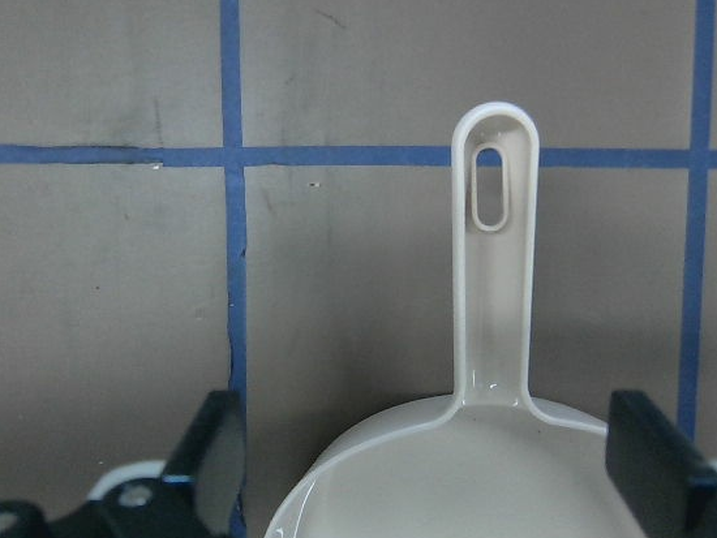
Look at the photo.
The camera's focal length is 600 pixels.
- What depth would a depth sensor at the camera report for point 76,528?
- 10.2 centimeters
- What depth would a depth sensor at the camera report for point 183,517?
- 9.4 centimeters
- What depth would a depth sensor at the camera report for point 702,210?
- 30.3 centimeters
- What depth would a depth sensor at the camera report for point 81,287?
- 32.3 centimeters
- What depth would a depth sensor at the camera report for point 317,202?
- 31.4 centimeters
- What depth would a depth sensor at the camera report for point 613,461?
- 13.8 centimeters
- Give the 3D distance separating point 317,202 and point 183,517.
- 23.2 centimeters
